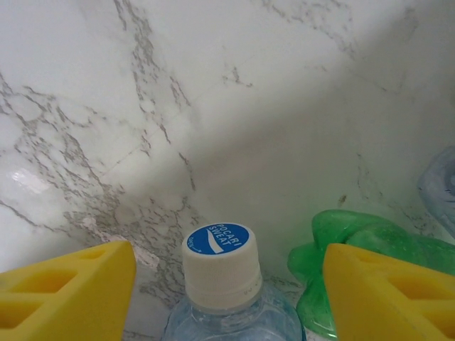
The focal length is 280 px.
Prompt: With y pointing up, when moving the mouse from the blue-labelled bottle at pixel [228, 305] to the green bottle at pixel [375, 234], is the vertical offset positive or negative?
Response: positive

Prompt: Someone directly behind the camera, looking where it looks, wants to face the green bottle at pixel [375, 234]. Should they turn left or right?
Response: right

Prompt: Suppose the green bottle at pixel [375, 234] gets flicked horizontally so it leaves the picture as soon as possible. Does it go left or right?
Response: right

